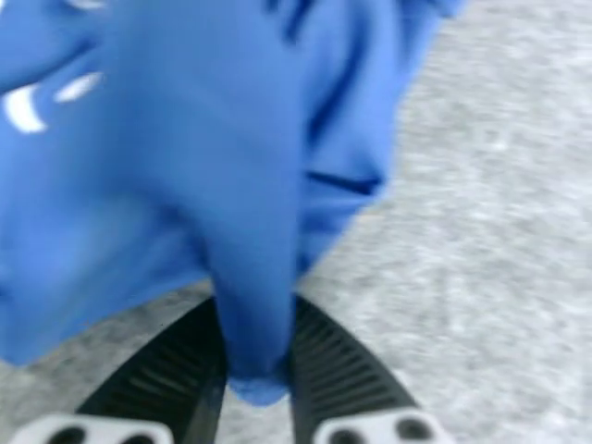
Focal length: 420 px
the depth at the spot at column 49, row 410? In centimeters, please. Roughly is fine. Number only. 14
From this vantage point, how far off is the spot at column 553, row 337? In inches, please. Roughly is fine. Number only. 5
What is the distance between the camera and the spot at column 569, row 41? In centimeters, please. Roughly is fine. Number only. 15
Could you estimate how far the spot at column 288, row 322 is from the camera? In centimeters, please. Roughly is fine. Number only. 11
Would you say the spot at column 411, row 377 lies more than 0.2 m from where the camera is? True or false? false
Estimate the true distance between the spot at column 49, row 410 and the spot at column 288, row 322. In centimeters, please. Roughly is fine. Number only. 9
